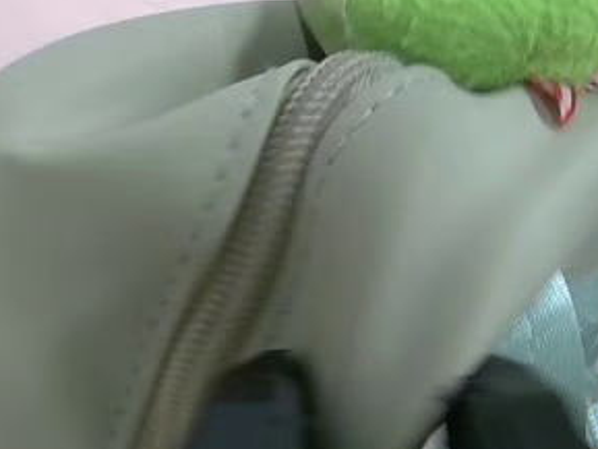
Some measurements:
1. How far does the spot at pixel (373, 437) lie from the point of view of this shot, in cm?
8.0
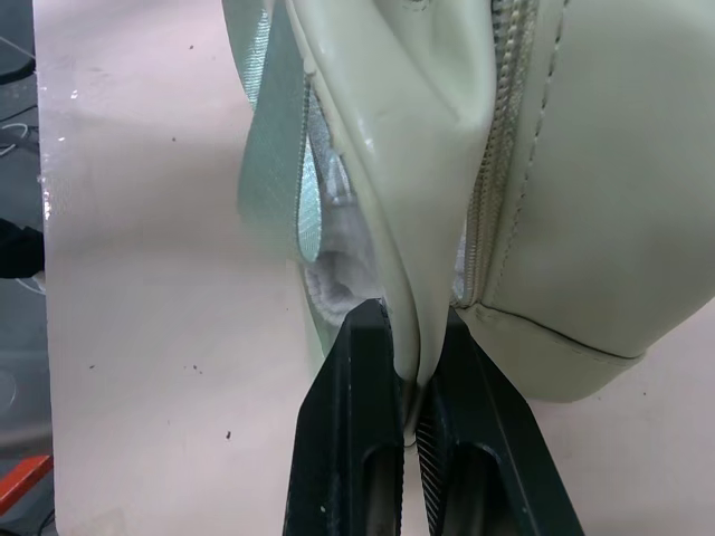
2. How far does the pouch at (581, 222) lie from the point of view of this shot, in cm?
7.9
